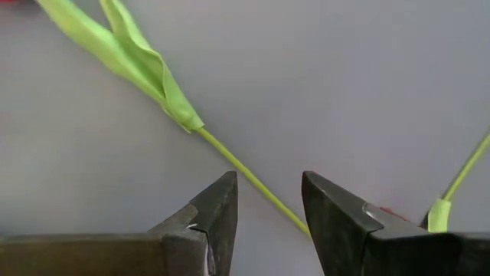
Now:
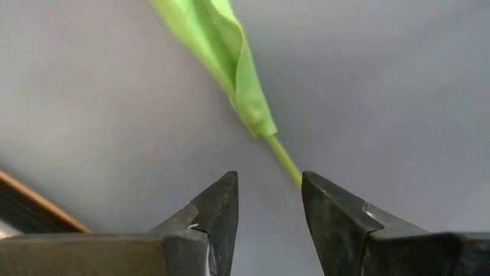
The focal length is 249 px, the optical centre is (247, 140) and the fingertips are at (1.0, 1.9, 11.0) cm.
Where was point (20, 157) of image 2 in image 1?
out of view
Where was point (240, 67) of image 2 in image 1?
[165, 82]
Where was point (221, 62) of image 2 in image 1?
[150, 81]
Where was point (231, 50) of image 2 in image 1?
[156, 73]
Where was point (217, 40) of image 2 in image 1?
[144, 67]
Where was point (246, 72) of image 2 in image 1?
[170, 85]
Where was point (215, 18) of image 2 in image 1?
[138, 51]
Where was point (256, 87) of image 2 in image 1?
[179, 94]
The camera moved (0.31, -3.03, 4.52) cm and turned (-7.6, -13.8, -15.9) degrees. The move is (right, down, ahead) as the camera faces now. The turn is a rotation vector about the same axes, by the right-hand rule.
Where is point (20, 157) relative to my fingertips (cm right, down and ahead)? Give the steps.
In image 1: out of view, so can't triangulate
Estimated depth: about 13.2 cm
Right of the camera: about -12.2 cm
Down from the camera: about 0.9 cm
From the fingertips = (right, down, depth) - fingertips = (-12.2, 0.9, 13.2) - (1.0, 1.9, 11.0) = (-13.2, -1.0, 2.2) cm
Between the fingers? no
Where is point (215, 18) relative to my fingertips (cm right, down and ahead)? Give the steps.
In image 1: (138, 51)
Lens distortion: small, but the point shifts too little to triangulate reliably
Estimated depth: about 10.5 cm
Right of the camera = (x - centre x) * depth / focal length = (215 - 247) * 10.5 / 249 = -1.3 cm
Down from the camera = (y - centre y) * depth / focal length = (18 - 140) * 10.5 / 249 = -5.1 cm
From the fingertips = (right, down, depth) - fingertips = (-1.3, -5.1, 10.5) - (1.0, 1.9, 11.0) = (-2.3, -7.0, -0.5) cm
Between the fingers? no
